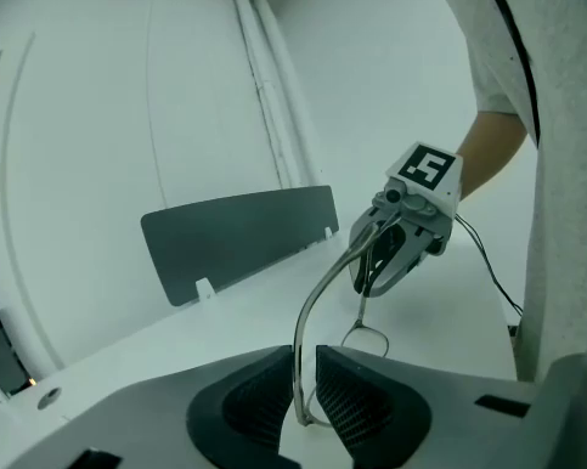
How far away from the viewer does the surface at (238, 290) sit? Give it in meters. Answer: 0.466 m
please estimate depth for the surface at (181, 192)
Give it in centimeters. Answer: 55.3 cm
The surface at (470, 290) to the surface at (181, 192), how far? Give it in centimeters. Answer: 75.8 cm
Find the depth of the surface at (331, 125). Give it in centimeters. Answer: 89.8 cm
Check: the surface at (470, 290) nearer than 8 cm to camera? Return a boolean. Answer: false
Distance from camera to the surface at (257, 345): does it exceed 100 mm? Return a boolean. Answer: true
